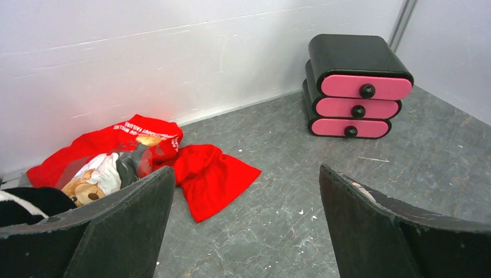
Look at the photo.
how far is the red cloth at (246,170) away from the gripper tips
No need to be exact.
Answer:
Estimated at 16in.
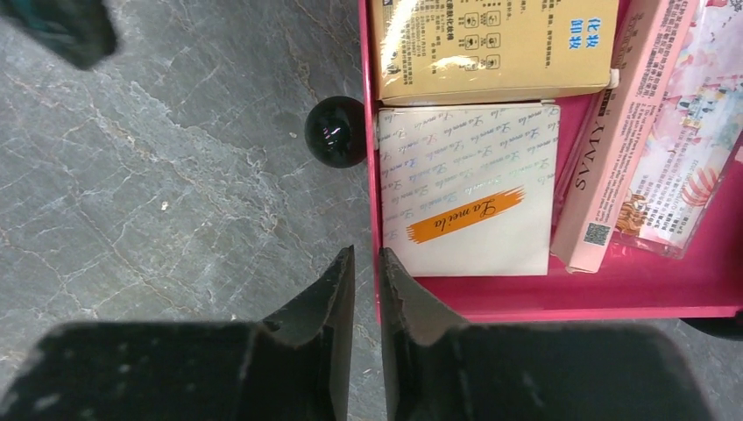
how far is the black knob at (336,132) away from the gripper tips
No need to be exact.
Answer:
Estimated at 2in.
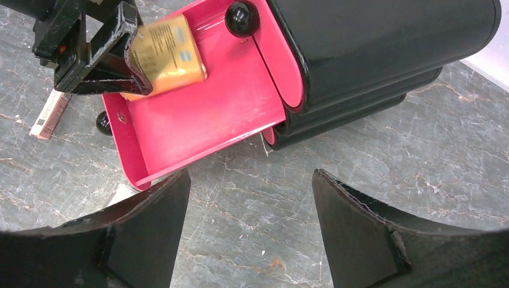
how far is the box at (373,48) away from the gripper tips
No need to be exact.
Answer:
Estimated at 5in.
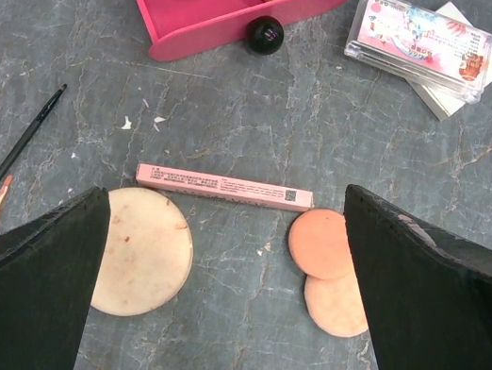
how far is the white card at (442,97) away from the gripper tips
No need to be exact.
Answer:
Estimated at 10in.
